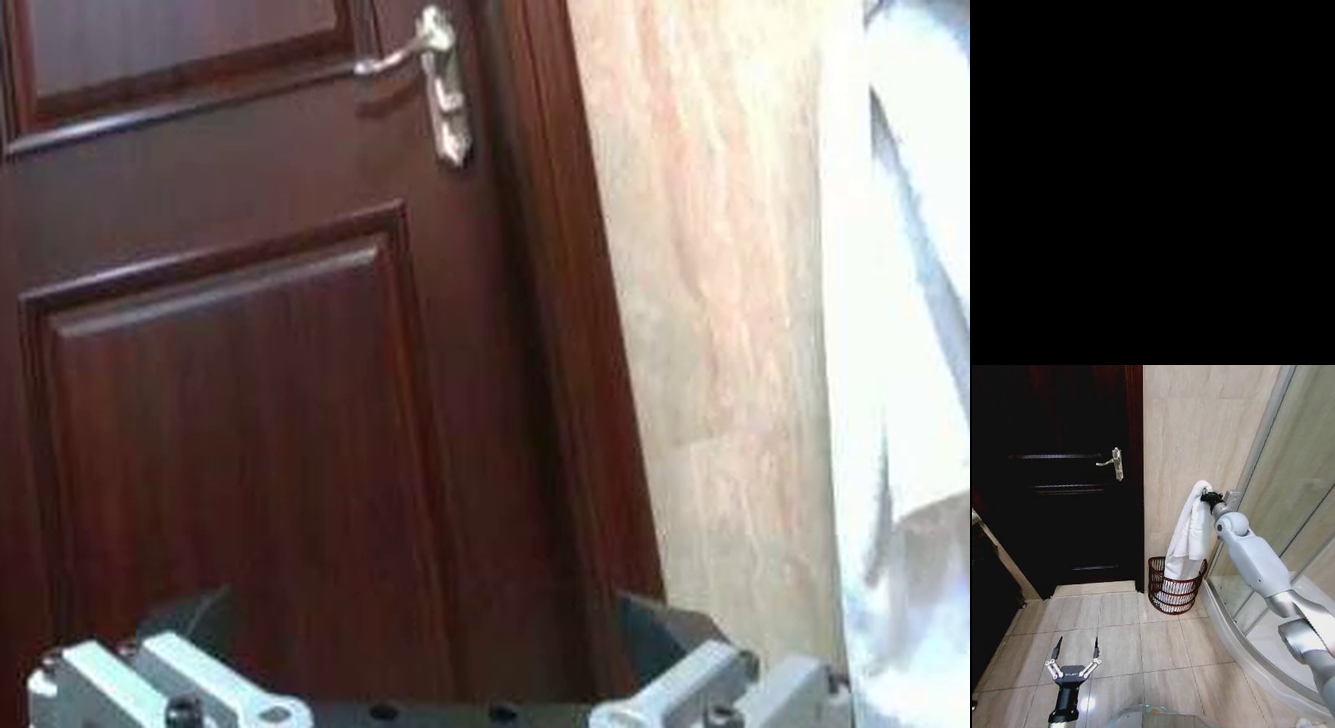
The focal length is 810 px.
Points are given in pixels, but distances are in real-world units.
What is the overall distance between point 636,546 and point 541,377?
0.162 m

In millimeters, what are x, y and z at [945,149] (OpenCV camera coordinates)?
(374, -132, 709)

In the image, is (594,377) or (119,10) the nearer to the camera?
(594,377)

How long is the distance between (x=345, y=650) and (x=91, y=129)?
1.741 feet

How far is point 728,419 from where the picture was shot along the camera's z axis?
0.848 m

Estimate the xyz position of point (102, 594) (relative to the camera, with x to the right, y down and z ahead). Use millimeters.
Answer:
(-423, 192, 844)

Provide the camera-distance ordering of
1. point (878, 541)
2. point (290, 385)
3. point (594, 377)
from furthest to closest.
1. point (290, 385)
2. point (594, 377)
3. point (878, 541)

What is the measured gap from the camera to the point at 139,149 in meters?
0.880

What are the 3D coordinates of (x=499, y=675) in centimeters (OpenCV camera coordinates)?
(1.1, 25.6, 89.6)

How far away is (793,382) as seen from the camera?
860 millimetres

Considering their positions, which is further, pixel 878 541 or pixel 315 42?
pixel 315 42

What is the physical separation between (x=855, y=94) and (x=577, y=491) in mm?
371

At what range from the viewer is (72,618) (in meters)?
0.836

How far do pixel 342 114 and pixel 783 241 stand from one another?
48.6 cm

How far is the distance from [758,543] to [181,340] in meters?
0.630

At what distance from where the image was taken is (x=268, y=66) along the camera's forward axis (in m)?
0.909

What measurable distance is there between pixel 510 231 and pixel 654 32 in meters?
0.214

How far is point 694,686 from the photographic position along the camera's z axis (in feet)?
0.501

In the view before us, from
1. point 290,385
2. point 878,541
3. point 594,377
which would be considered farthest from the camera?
point 290,385

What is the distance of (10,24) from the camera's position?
34.24 inches

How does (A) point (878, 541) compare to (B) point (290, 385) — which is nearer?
(A) point (878, 541)

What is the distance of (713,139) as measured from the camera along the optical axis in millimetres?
870

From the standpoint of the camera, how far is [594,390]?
0.816m
